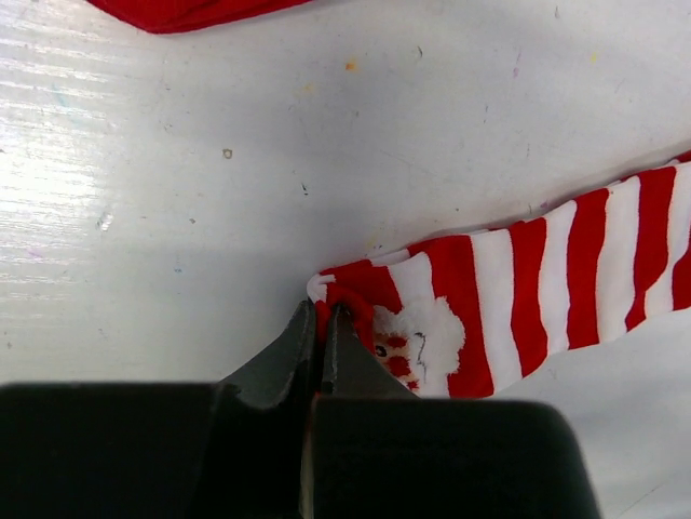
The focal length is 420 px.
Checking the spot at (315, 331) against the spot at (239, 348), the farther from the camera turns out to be the spot at (239, 348).
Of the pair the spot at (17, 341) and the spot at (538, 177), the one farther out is the spot at (538, 177).
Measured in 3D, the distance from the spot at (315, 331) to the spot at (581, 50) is 0.130 metres.
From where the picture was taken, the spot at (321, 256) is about 0.147 metres away.
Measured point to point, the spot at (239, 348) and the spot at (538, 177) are 0.130 metres apart.
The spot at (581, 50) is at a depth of 0.143 metres.
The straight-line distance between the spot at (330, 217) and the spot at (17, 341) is 0.103 metres.
